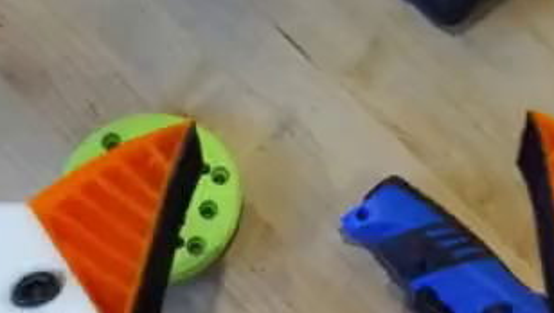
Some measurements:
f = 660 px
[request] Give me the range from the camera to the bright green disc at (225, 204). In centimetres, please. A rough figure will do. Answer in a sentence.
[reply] The depth of the bright green disc at (225, 204) is 35 centimetres.
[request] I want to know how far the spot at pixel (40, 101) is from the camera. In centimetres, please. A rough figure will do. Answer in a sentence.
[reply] The spot at pixel (40, 101) has a depth from the camera of 37 centimetres.
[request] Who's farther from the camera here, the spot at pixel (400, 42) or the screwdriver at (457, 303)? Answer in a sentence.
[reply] From the camera's viewpoint, the farther of the spot at pixel (400, 42) and the screwdriver at (457, 303) is the spot at pixel (400, 42).
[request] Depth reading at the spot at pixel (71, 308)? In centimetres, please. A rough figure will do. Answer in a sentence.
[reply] The camera sees the spot at pixel (71, 308) at a depth of 15 centimetres.
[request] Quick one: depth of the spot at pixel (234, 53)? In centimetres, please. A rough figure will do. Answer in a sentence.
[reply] Looking through the camera, the spot at pixel (234, 53) is about 40 centimetres away.
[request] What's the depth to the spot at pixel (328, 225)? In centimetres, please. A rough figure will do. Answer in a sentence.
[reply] Along the camera's viewing axis, the spot at pixel (328, 225) is 37 centimetres out.
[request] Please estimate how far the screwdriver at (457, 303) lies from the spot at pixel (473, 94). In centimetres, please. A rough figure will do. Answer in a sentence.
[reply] Measured point to point, the screwdriver at (457, 303) and the spot at pixel (473, 94) are 14 centimetres apart.
